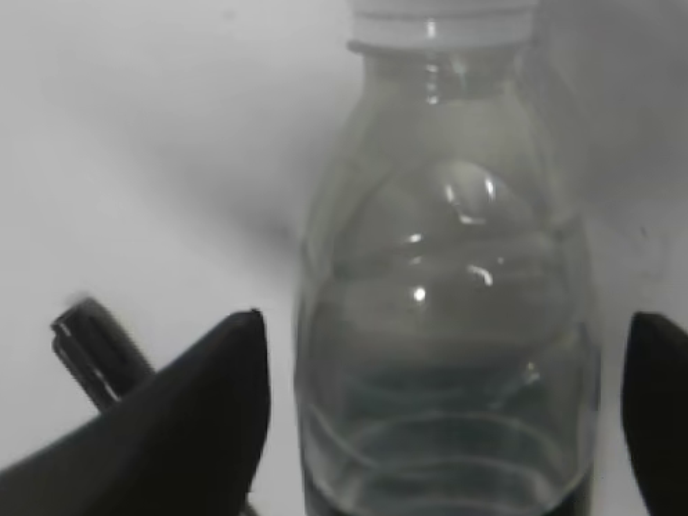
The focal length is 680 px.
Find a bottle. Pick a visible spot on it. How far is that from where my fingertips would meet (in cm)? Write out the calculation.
Where the fingertips would meet: pixel (444, 381), depth ≈ 12.0 cm
Bottle: pixel (449, 287), depth ≈ 15.3 cm
Forward = object depth − fingertip depth = 15.3 − 12.0 = 3.3 cm
Right of the fingertips ≈ 0.2 cm
Down from the fingertips ≈ -1.1 cm
Total distance = √(forward² + right² + down²) = √(3.3² + 0.2² + (-1.1)²) = 3.5 cm
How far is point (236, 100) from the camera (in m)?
0.149
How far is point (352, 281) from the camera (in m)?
0.153
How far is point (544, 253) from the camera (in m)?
0.157
